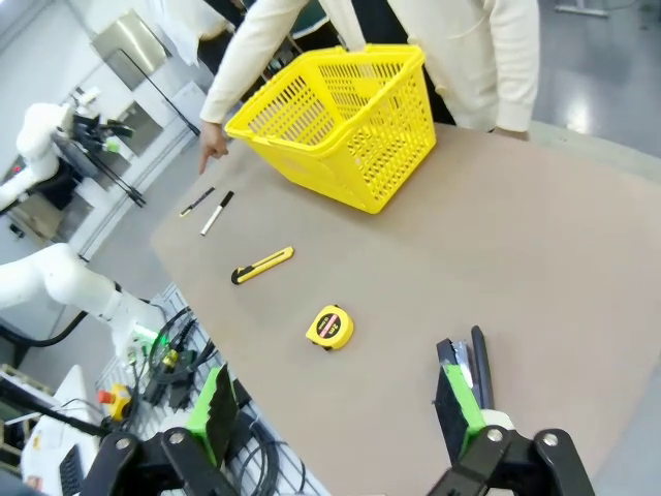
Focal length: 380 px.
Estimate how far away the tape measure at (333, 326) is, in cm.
52.8
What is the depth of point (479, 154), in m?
0.581
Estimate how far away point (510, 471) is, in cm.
8.3
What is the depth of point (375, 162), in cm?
55.5
